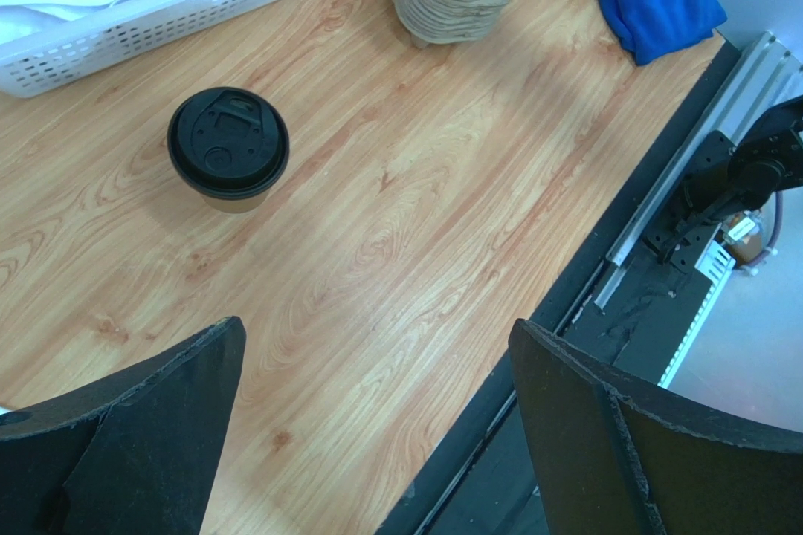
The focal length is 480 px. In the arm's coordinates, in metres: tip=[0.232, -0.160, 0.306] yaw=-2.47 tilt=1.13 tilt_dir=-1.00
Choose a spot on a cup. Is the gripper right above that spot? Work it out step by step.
Cup: pixel (228, 138)
Where the gripper would land: (306, 371)
Error right in the image ≈ -0.073 m
Error up in the image ≈ 0.161 m
Image right, in the arm's axes = (cos(yaw), sin(yaw)) = (cos(-2.47), sin(-2.47)) = (-0.783, -0.622)
Image up, in the arm's axes = (-sin(yaw), cos(yaw)) = (0.622, -0.783)
Move = error right × image right + error up × image up = -0.073 × (-0.783, -0.622) + 0.161 × (0.622, -0.783) = (0.157, -0.081) m
New position = tip + move = (0.232, -0.160) + (0.157, -0.081) = (0.389, -0.241) m
Length of the move = √(0.157² + (-0.081)²) = 0.177 m
Lined up (within 0.02 m)? 0.177 ≥ 0.02, so no
